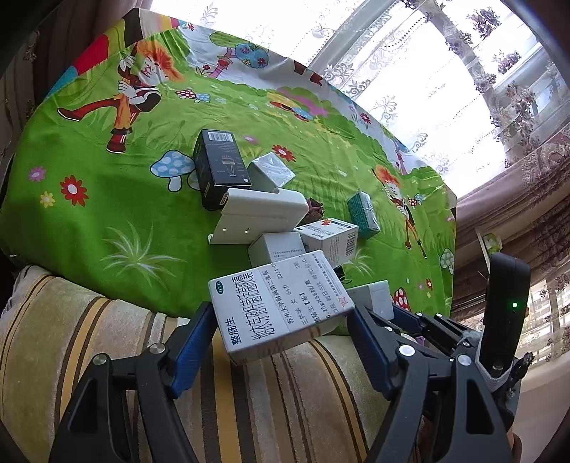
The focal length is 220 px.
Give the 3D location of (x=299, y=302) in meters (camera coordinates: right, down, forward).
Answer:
(0.009, 0.028, 0.105)

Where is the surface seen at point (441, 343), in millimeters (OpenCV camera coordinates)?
(144, 87, 144)

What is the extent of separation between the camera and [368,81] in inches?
19.67

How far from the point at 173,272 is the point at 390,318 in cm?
20.6

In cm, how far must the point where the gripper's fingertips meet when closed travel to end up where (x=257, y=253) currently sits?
7.9

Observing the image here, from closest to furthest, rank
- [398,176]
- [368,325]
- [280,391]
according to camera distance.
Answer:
[368,325], [280,391], [398,176]

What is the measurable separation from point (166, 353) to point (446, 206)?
26.23 inches

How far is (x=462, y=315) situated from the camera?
1253 millimetres

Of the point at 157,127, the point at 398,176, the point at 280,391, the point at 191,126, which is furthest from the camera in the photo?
the point at 398,176

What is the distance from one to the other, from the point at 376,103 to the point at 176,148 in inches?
26.49

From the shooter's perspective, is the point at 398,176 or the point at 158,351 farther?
the point at 398,176

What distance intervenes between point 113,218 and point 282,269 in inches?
6.48

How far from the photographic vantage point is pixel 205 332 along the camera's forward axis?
9.6 centimetres

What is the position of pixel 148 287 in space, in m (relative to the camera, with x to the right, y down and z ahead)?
(-0.109, 0.034, 0.155)

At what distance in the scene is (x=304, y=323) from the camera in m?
0.098

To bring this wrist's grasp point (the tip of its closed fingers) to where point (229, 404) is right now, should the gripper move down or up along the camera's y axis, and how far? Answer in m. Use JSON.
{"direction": "down", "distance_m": 0.051}

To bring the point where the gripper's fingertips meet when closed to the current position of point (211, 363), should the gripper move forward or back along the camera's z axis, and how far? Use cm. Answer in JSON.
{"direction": "back", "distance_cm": 1.8}

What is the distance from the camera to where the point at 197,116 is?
0.266m

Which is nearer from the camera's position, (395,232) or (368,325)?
(368,325)

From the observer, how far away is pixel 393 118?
23.95 inches

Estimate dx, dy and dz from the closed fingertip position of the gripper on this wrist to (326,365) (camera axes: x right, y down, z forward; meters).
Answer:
(0.034, 0.056, 0.017)

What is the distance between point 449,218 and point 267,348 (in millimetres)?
601

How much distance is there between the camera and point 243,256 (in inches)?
8.38

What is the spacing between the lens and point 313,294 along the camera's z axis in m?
0.108

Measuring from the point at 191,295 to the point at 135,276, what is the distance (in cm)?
5.1

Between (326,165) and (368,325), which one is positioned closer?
(368,325)

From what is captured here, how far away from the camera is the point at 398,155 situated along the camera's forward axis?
61.3cm
